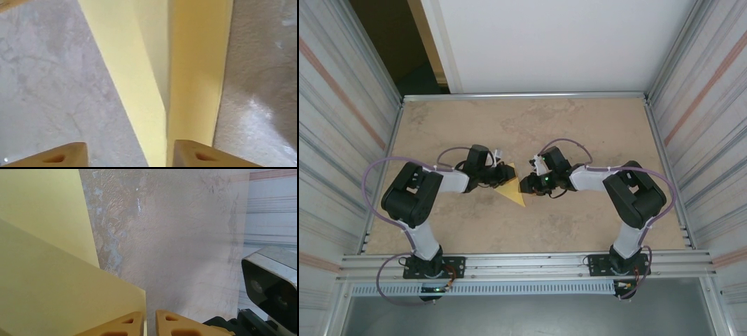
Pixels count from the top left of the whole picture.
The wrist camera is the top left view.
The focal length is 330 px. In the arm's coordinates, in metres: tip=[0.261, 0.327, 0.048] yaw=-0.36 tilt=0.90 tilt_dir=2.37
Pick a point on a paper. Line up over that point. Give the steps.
Paper: pixel (206, 6)
Going straight down, the gripper lands at: (207, 123)
Error right in the image ≈ 0.000 m
Error up in the image ≈ 0.042 m
Image right, in the arm's axes = (cos(yaw), sin(yaw)) = (cos(-0.36), sin(-0.36)) = (0.936, -0.352)
Image up, in the arm's axes = (-sin(yaw), cos(yaw)) = (0.352, 0.936)
Move = error right * image right + error up * image up = 0.000 * (0.936, -0.352) + 0.042 * (0.352, 0.936) = (0.015, 0.039) m
New position = tip + move = (0.261, 0.327) + (0.015, 0.039) = (0.276, 0.366) m
Length of the move = sqrt(0.015^2 + 0.039^2) = 0.042 m
Already lined up (within 0.02 m)? 0.042 >= 0.02, so no
